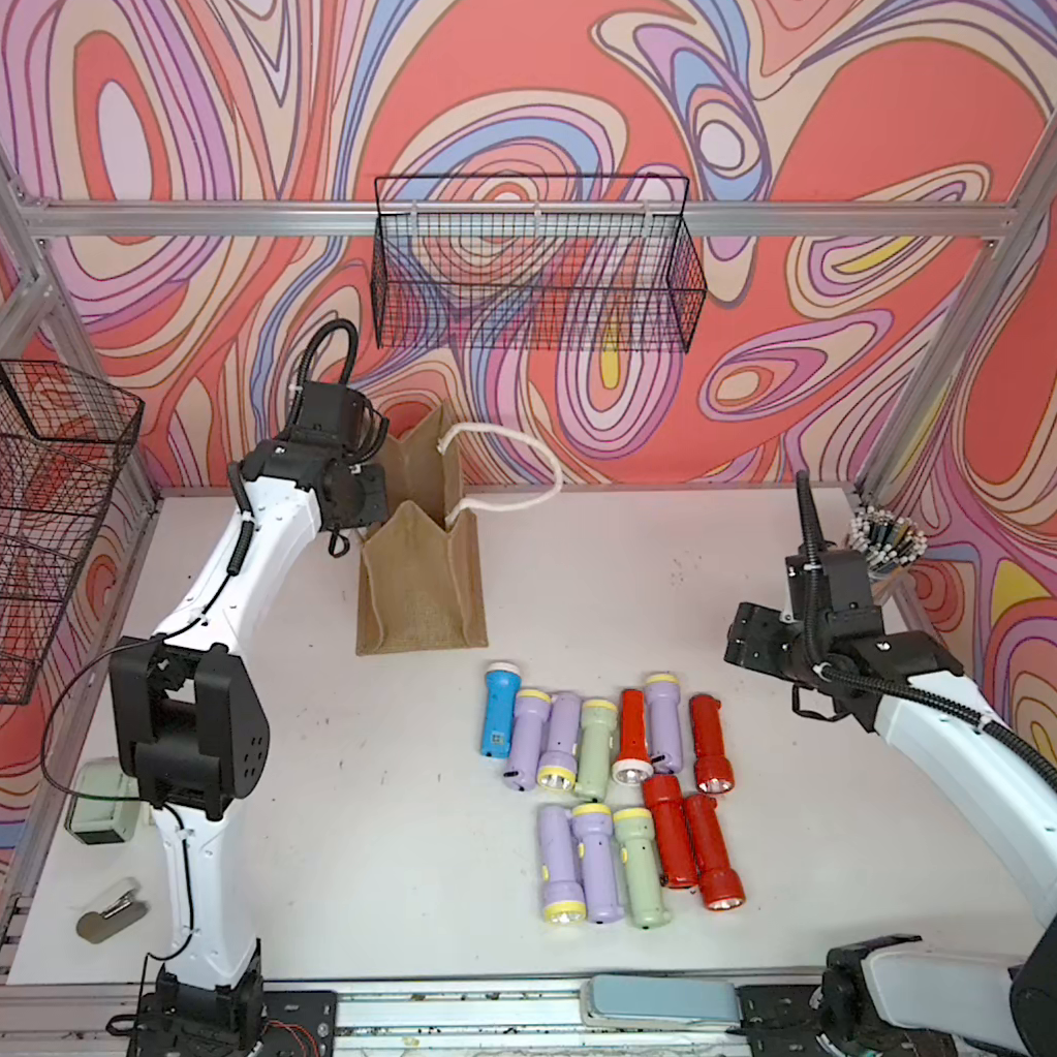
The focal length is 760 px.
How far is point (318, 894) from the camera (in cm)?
96.2
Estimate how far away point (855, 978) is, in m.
0.66
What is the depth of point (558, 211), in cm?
89.3
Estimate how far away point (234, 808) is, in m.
0.57
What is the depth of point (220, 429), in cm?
117.2
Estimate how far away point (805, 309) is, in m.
1.04
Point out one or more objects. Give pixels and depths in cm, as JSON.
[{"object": "red flashlight", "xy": [715, 776], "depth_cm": 89.1}, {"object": "red flashlight", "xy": [721, 884], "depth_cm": 81.7}, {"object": "red flashlight", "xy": [662, 791], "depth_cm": 87.6}, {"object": "red white flashlight", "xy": [632, 767], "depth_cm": 89.7}]
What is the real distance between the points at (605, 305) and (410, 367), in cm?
28.8
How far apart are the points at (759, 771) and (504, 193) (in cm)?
76.3
